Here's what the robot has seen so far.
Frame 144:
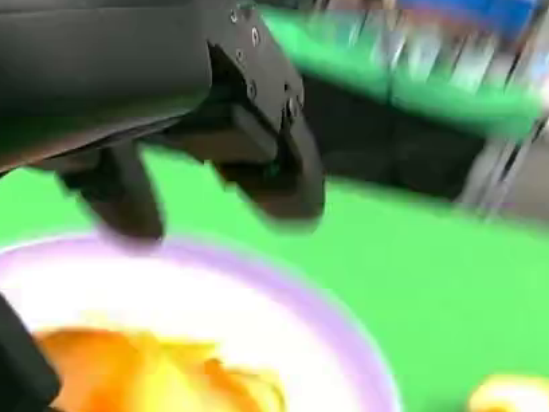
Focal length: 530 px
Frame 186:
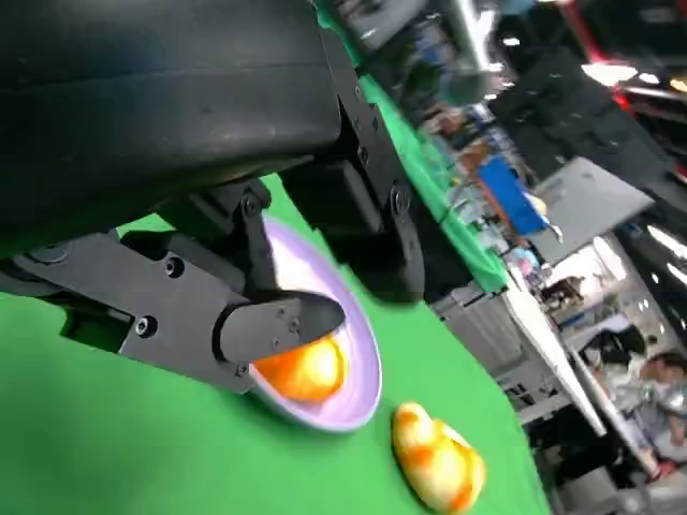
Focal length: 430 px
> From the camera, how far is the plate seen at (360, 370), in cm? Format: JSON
{"answer_cm": 39.5}
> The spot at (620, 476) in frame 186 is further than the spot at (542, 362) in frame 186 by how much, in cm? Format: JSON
{"answer_cm": 102.5}
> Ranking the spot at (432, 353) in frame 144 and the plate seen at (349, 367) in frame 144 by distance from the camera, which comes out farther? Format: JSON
{"answer": "spot at (432, 353) in frame 144"}
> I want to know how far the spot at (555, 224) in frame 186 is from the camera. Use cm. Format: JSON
{"answer_cm": 147.5}
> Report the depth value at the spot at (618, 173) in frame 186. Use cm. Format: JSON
{"answer_cm": 202.8}
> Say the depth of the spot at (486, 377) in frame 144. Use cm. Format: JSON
{"answer_cm": 30.4}
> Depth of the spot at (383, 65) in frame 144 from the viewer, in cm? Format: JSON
{"answer_cm": 93.5}
